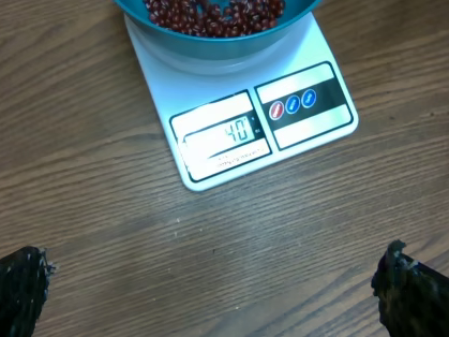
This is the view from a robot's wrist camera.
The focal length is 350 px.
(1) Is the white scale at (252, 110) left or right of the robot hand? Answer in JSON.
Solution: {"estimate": "right"}
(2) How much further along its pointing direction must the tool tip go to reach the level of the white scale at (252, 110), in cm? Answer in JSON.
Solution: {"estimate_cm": 19.3}
